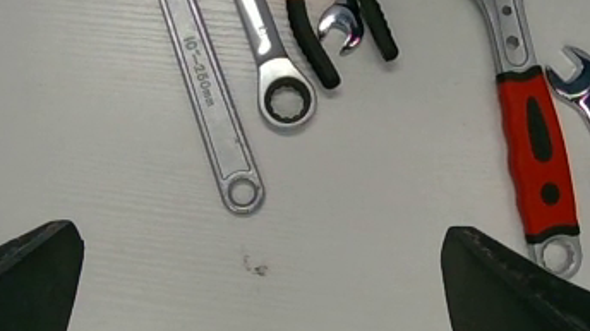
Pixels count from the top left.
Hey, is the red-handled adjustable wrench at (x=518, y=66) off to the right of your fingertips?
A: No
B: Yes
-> B
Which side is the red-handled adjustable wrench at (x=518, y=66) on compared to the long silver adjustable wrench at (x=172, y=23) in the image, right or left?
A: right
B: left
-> A
